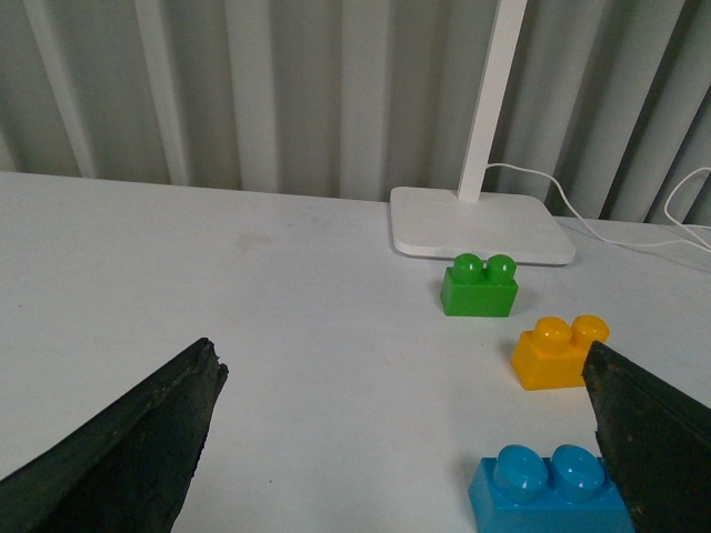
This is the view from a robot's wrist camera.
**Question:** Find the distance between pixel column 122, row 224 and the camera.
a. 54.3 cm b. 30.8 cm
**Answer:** a

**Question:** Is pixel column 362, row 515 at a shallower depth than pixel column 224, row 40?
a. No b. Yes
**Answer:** b

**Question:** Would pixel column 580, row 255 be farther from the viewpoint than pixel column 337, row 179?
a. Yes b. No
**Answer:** b

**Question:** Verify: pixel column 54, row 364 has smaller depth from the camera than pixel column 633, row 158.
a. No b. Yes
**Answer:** b

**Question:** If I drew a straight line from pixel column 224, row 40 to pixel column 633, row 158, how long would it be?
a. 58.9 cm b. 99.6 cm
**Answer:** a

